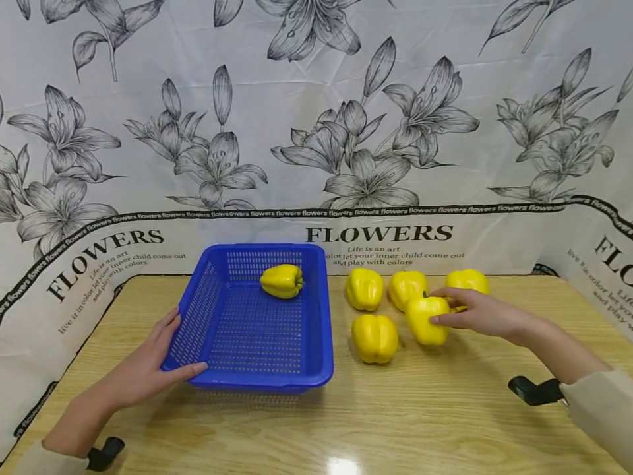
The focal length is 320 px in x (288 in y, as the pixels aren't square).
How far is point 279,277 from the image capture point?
0.659 meters

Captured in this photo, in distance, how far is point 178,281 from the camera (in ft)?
2.510

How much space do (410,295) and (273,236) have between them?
0.303 metres

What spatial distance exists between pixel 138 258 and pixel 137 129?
347 millimetres

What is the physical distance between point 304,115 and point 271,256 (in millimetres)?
345

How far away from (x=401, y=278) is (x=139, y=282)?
0.608 meters

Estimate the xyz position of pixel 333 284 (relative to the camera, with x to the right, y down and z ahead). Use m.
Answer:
(0.037, 0.120, 0.745)

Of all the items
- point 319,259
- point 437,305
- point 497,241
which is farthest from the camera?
point 497,241

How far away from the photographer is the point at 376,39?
482mm

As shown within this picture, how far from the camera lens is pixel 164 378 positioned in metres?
0.407

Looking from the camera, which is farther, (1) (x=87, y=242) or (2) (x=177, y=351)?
(1) (x=87, y=242)

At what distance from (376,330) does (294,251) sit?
259mm

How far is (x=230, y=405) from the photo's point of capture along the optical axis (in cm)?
49.3

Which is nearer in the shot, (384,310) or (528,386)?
(528,386)

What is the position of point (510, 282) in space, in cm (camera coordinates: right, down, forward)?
(40.8, 10.8, 75.3)

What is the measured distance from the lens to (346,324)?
0.632 metres

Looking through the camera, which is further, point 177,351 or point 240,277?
point 240,277

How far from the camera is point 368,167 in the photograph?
60.5 centimetres

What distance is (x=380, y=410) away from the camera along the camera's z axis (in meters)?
0.505

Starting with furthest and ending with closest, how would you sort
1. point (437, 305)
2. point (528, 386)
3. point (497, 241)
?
point (497, 241) → point (437, 305) → point (528, 386)

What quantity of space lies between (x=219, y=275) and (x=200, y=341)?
181mm

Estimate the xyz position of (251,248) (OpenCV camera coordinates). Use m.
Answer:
(-0.148, 0.029, 0.709)

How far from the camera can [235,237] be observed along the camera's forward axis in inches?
26.97
